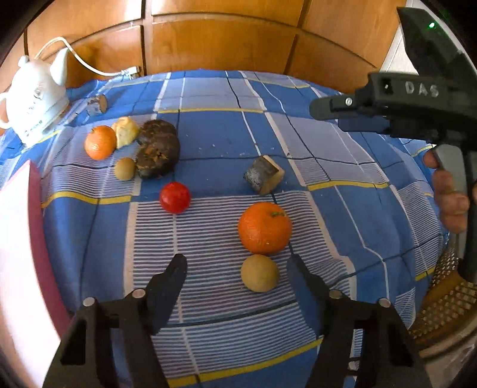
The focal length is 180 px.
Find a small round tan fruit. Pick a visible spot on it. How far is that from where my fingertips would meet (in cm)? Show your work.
Where the fingertips would meet: pixel (236, 255), depth ≈ 13.1 cm
Small round tan fruit: pixel (259, 272), depth ≈ 11.3 cm
Forward = object depth - fingertip depth = 11.3 - 13.1 = -1.8 cm
Right of the fingertips ≈ 1.5 cm
Down from the fingertips ≈ 0.7 cm
Total distance = √(forward² + right² + down²) = √((-1.8)² + 1.5² + 0.7²) = 2.4 cm
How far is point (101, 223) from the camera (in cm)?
12.9
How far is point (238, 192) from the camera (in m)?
0.17
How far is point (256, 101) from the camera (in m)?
0.28
